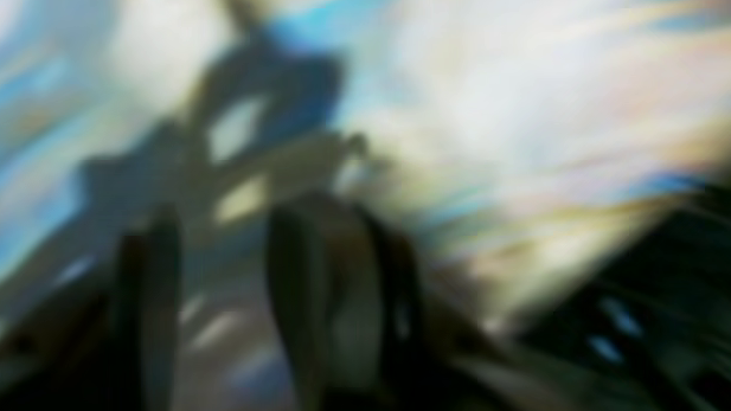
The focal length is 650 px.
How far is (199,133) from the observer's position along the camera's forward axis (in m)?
0.139

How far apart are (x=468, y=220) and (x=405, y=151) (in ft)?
0.081

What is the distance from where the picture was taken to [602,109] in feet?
0.507

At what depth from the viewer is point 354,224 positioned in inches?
3.75

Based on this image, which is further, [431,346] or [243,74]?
[243,74]

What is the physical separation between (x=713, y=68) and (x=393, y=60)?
6.9 cm

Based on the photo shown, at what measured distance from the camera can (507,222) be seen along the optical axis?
0.163m

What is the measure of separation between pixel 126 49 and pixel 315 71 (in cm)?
3.9

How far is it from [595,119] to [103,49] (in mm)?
107

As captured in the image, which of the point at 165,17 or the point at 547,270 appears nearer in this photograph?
the point at 165,17

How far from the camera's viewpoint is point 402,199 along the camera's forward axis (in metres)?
0.155

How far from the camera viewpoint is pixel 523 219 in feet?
0.535

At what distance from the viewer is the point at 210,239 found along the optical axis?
0.150 m

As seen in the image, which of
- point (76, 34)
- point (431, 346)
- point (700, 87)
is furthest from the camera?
point (700, 87)

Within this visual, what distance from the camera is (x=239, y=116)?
0.139m

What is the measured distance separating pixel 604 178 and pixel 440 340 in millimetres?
88

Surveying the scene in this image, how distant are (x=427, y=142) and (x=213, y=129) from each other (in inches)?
1.86

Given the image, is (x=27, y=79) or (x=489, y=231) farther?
(x=489, y=231)

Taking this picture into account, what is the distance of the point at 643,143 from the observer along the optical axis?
160 mm

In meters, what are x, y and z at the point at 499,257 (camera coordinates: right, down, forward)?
(0.032, 0.014, 0.167)

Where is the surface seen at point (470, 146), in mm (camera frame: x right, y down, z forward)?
(23, -13, 152)

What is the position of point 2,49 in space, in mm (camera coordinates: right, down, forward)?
(-73, -32, 124)

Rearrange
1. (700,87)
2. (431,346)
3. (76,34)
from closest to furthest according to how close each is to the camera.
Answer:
(431,346), (76,34), (700,87)
